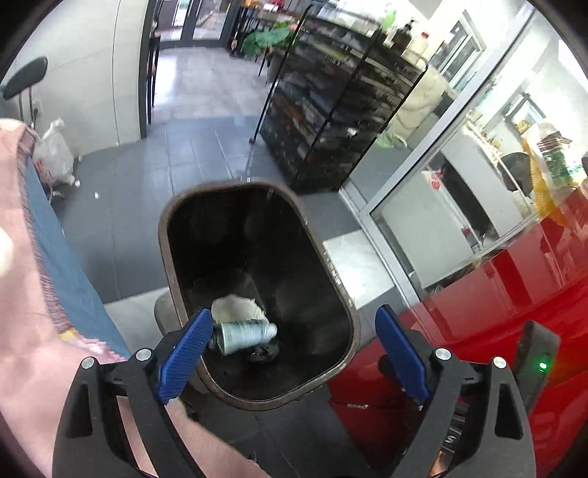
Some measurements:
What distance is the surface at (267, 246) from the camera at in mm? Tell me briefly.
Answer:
Its depth is about 448 millimetres.
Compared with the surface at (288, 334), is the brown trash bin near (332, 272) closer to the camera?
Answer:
yes
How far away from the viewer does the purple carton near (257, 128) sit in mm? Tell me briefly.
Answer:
There isn't a purple carton in this view.
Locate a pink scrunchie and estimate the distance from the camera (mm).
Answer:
I'd need a view that shows the pink scrunchie, and this one doesn't.
